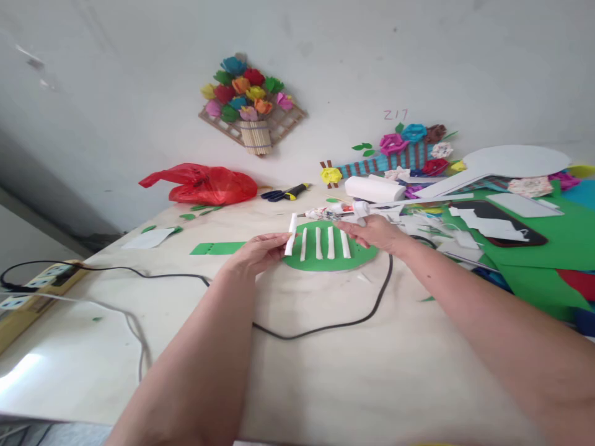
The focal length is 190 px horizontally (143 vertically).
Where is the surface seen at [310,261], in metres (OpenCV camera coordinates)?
(0.025, 0.094, 0.352)

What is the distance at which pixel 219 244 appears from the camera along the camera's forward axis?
17.29 inches

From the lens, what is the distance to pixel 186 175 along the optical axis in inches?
25.43

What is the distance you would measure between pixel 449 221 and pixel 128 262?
675 mm

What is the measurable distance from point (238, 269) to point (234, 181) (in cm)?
41.8

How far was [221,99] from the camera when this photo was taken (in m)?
0.510

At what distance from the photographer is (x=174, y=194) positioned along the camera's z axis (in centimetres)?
65.3

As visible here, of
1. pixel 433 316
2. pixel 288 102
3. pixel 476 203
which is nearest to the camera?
pixel 433 316

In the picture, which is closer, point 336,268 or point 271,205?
point 336,268

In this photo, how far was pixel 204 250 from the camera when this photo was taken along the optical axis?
426 mm

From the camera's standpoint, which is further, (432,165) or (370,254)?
(432,165)

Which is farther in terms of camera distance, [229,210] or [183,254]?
[229,210]

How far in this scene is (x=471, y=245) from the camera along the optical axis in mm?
317

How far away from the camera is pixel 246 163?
695mm

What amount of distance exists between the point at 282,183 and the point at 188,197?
31.1 centimetres

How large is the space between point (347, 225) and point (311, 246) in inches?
4.87

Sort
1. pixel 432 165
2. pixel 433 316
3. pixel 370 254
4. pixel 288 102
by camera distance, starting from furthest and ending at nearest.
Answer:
pixel 432 165, pixel 288 102, pixel 370 254, pixel 433 316

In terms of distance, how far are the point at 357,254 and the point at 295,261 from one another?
0.377 feet

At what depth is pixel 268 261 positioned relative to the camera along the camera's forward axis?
1.128 feet

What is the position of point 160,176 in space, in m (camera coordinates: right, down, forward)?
(-0.425, -0.194, 0.631)

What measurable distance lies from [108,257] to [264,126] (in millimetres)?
581

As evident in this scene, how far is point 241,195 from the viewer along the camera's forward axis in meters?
0.632

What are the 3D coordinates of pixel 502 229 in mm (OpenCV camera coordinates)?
(364, 14, 321)
